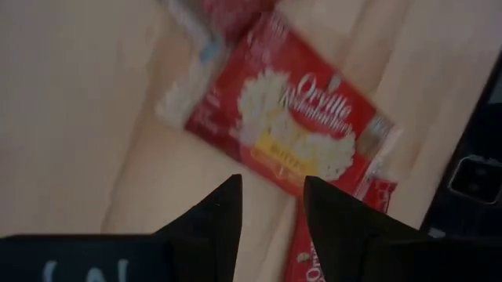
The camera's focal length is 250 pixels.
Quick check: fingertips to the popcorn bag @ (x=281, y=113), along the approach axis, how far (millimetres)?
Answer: 96 mm ahead.
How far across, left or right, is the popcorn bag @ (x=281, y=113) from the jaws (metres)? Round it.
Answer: Just about 0.01 m right.
